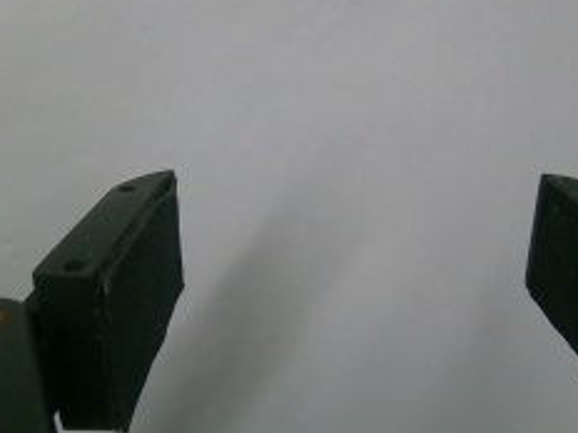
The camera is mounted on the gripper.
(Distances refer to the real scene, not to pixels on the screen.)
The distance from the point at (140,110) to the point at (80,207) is 3.4 cm.
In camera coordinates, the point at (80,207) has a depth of 14.9 cm.
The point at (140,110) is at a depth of 16.1 cm.
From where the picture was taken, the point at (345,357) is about 14.8 cm away.
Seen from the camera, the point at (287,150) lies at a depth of 16.4 cm.
